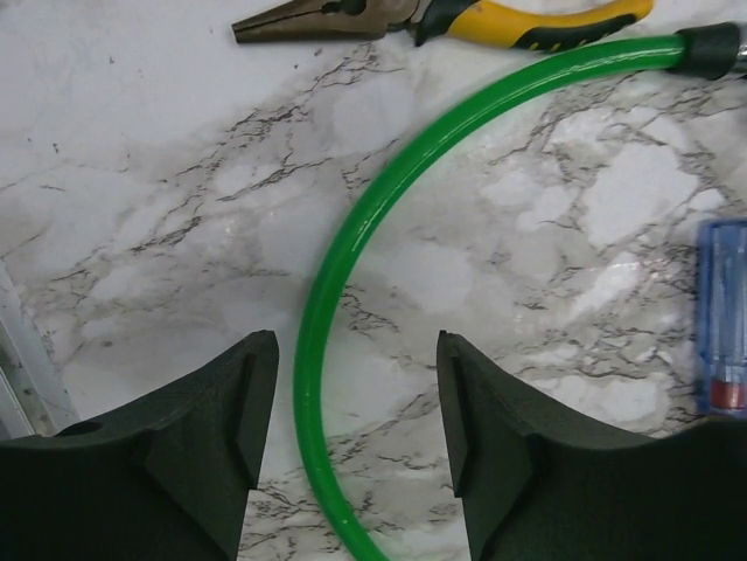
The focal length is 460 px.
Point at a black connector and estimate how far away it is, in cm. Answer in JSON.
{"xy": [714, 47], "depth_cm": 18.2}
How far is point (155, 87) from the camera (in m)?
0.172
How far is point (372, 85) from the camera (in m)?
0.183
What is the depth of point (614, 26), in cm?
18.0
